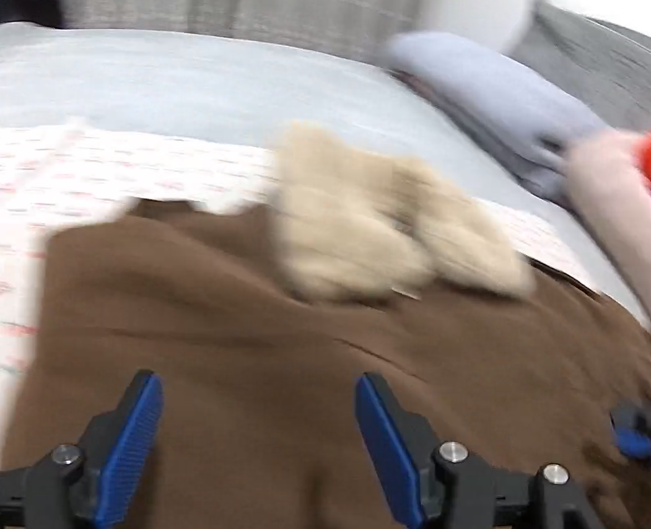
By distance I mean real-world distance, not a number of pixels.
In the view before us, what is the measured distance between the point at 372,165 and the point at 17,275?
0.335 m

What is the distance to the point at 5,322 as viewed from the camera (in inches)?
7.03

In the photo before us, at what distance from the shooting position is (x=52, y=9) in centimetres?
130.2

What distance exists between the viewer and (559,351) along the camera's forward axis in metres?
0.308

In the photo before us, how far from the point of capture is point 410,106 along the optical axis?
2.996ft

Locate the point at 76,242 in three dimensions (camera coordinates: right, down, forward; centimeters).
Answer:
(-15.6, -1.7, 20.3)

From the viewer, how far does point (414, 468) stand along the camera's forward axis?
7.5 cm

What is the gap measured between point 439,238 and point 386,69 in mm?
1075

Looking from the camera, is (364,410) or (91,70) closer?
(364,410)

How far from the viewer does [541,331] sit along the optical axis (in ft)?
1.056

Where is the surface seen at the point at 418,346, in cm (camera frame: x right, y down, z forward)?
(6.4, 5.4, 24.9)

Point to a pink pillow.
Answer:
(645, 238)

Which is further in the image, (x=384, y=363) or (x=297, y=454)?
(x=384, y=363)

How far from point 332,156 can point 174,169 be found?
0.169 m

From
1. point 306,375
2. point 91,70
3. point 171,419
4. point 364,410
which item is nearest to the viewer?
point 364,410

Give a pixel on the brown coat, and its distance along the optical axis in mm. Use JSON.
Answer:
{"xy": [248, 386], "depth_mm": 184}

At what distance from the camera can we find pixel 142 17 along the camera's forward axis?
1.585m

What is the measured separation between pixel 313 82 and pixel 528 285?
680 millimetres

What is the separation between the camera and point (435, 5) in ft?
6.008

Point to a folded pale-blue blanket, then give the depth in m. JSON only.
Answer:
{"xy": [502, 100], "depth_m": 0.726}
